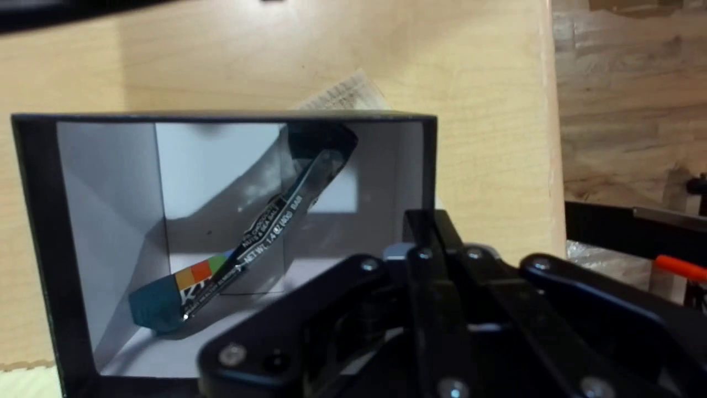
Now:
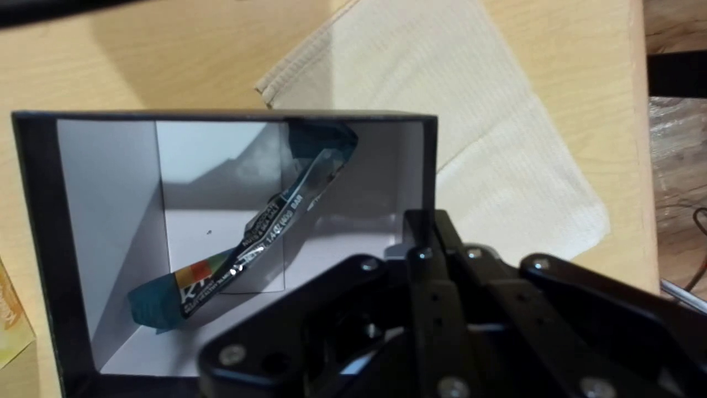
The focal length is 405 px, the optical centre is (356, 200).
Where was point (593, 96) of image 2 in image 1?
[513, 246]
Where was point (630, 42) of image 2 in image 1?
[549, 200]
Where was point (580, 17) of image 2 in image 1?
[502, 169]
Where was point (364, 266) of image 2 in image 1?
on the gripper
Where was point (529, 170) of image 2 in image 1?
hidden
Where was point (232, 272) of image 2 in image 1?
moved
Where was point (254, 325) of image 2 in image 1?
on the gripper
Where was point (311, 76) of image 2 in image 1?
hidden
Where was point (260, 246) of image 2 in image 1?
moved
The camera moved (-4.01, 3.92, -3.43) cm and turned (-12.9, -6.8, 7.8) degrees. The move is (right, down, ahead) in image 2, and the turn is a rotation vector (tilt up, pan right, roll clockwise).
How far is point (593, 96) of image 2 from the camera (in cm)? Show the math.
In image 1: (513, 246)
Lens distortion: small
Without the rotation = (513, 246) rotated by (12.9, 6.8, -7.8) degrees = (571, 128)
Parallax in y = 128 - 96 = 32 px
Pixels from centre = 128 - 200 = -72 px
Depth = (focal length * move down - pixels from centre * move ahead) / parallax = (405 * 3.92 - (-72) * (-3.43)) / 32 = (1587.6 - 246.96) / 32 = 1340.64 / 32 = 41.9 cm
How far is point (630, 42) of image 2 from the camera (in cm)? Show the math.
In image 1: (549, 200)
Lens distortion: small
Without the rotation = (549, 200) rotated by (12.9, 6.8, -7.8) degrees = (611, 71)
Parallax in y = 71 - 42 = 29 px
Pixels from centre = 71 - 200 = -129 px
Depth = (focal length * move down - pixels from centre * move ahead) / parallax = (405 * 3.92 - (-129) * (-3.43)) / 29 = (1587.6 - 442.47) / 29 = 1145.13 / 29 = 39.5 cm
